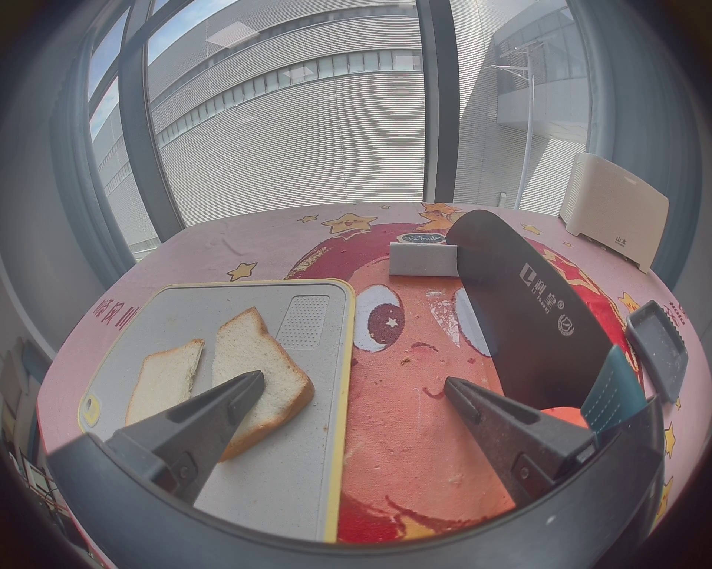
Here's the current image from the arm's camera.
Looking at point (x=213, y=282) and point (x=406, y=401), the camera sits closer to point (x=406, y=401).
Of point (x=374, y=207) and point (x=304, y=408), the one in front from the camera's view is point (x=304, y=408).
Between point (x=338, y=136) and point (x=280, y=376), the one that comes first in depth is point (x=280, y=376).
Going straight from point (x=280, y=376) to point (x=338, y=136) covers 811 millimetres.
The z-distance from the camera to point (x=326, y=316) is 136 millimetres.
